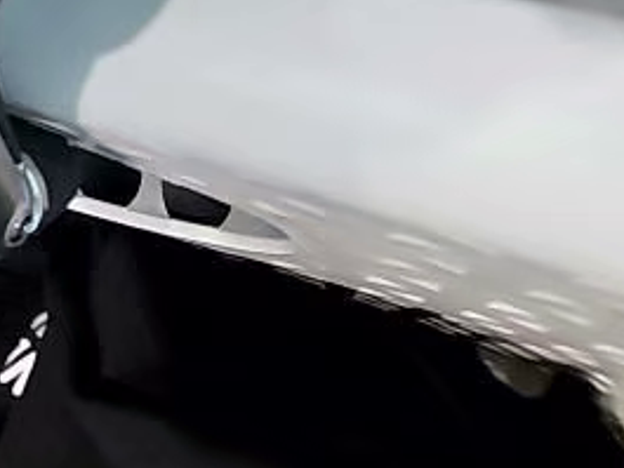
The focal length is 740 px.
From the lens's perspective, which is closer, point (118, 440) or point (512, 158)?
point (512, 158)

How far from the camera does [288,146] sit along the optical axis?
82mm

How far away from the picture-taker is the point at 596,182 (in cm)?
8.1

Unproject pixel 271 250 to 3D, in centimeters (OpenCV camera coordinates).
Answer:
(-0.7, 0.3, 13.6)

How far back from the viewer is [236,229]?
12.9 centimetres

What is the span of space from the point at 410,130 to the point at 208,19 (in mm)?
25

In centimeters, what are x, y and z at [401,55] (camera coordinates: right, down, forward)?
(0.9, -1.9, 8.0)

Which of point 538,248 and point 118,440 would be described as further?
point 118,440

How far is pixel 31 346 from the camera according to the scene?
16.6cm

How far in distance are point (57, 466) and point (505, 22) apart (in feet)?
0.422

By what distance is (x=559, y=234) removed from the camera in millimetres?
83

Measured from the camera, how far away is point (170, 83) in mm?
81

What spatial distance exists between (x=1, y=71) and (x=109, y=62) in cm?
1.5

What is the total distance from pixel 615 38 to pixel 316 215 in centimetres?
3.7

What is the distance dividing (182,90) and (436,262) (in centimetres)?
4.0

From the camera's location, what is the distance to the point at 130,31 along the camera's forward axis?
0.081m

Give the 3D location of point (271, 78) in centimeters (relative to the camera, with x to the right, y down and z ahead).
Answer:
(-0.4, -1.7, 8.0)

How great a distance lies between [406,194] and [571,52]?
2.1cm

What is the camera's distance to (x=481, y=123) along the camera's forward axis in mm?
81

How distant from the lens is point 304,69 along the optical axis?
0.259 feet
